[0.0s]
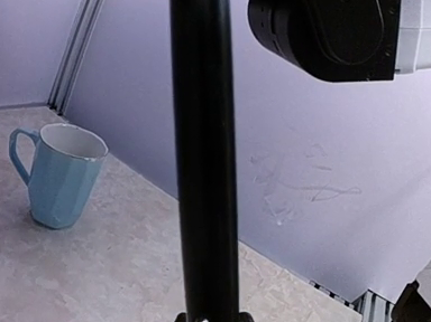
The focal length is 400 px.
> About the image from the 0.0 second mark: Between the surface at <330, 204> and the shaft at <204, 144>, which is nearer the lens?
the shaft at <204, 144>
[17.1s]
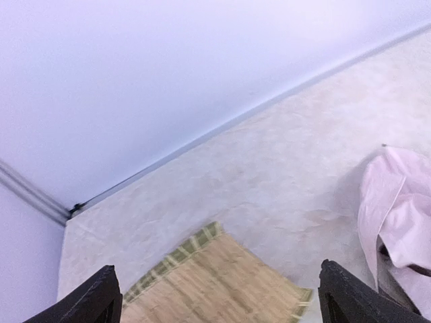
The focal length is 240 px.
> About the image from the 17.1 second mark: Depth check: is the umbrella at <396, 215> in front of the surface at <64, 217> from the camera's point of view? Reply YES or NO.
YES
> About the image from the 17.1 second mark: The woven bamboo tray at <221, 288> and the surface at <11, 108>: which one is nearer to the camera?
the woven bamboo tray at <221, 288>
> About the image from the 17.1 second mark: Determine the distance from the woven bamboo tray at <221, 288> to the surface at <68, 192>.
0.386 meters
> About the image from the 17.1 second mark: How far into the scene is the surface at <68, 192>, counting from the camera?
0.427 meters
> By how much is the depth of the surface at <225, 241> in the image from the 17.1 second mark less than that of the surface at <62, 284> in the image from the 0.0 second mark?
0.151 meters
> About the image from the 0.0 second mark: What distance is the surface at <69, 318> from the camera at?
0.347 meters
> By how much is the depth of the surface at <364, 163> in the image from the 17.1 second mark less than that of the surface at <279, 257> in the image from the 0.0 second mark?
0.454 meters
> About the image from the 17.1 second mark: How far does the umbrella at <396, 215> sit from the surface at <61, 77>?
0.446 meters
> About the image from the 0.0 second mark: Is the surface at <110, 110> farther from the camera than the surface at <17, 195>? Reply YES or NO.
YES
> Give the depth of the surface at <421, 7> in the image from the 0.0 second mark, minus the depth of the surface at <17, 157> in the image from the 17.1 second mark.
-0.157 meters
